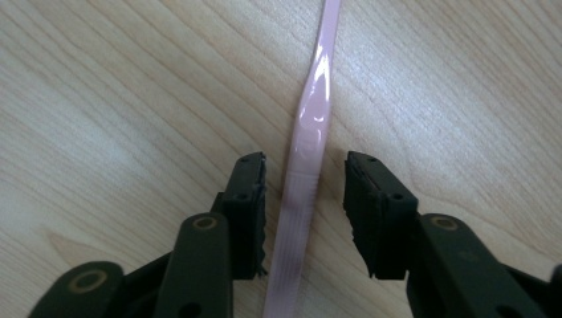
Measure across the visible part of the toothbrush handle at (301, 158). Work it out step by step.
True span: about 1.3 cm
Opposite edges: (289, 156), (321, 162)
Span in pixels = sqrt((321 - 289)^2 + (162 - 156)^2) = 33 px
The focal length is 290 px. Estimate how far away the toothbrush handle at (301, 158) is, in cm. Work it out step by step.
Depth = focal length * true span / span in pixels = 290 * 1.3 / 33 = 11.4 cm
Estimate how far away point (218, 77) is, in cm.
11.3
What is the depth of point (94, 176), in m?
0.123
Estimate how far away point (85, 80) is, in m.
0.115
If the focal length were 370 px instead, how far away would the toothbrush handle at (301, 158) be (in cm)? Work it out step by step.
Depth = focal length * true span / span in pixels = 370 * 1.3 / 33 = 14.6 cm
